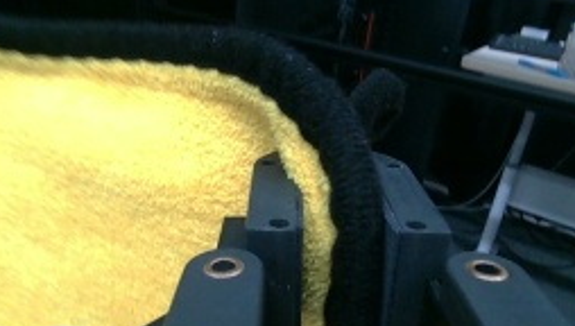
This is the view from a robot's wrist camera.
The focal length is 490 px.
closest between pixel (519, 50) and pixel (336, 112):
pixel (336, 112)
dist pixel (313, 48) to the thick hem at (340, 164):
108.1 cm
camera-to-thick hem at (340, 164) distance:
8.7 cm
depth gap pixel (313, 48) vs pixel (265, 247):
106.0 cm
